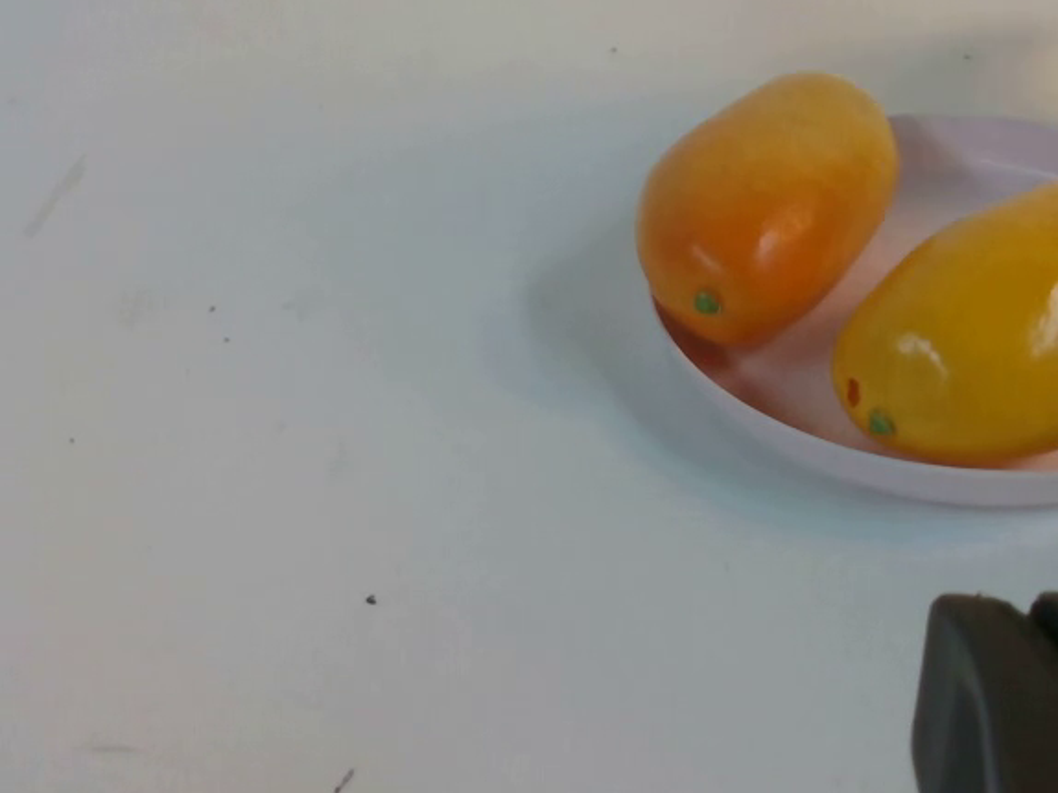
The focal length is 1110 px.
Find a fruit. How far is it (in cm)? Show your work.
Location: (760, 207)
Edge pixels: (693, 129), (839, 275)
Size in the image = √((839 - 693)² + (275 - 129)²) = 206 px
Actual size ≈ 6.1 cm
Distance from the camera = focal length · actual size / size in the image = 1110 · 6.1 / 206 = 32.9 cm
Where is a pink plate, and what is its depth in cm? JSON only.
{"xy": [964, 165], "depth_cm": 39.6}
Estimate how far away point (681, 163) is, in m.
0.317
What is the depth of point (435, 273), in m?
0.396
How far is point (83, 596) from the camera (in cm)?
29.6
